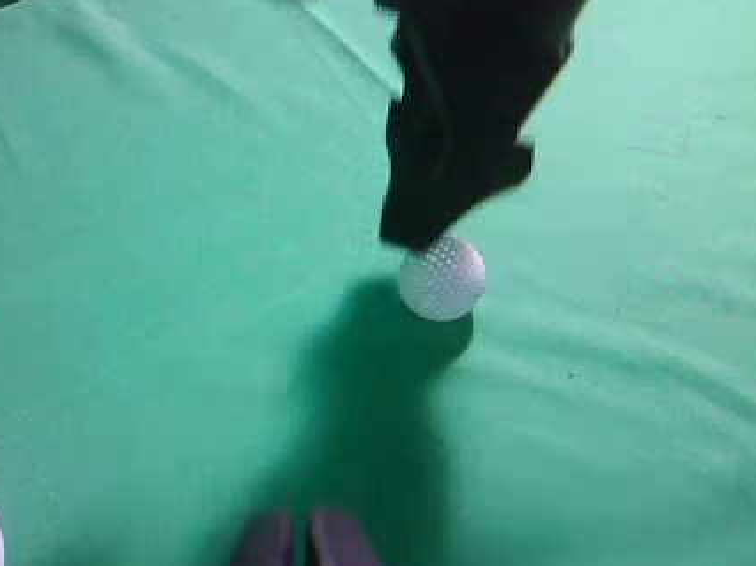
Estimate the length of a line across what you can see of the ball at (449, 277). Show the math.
Real size ≈ 3.9 cm
Edge pixels: (399, 277), (486, 277)
Size in pixels = 486 − 399 = 87 px
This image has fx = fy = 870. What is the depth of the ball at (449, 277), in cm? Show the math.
Distance from the camera = focal length × real size / size in pixels = 870 × 3.9 / 87 = 39.0 cm
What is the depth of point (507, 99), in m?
0.295
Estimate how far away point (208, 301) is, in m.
0.433
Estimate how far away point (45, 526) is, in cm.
36.2
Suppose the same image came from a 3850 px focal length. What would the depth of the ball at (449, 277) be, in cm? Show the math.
Distance from the camera = focal length × real size / size in pixels = 3850 × 3.9 / 87 = 172.6 cm
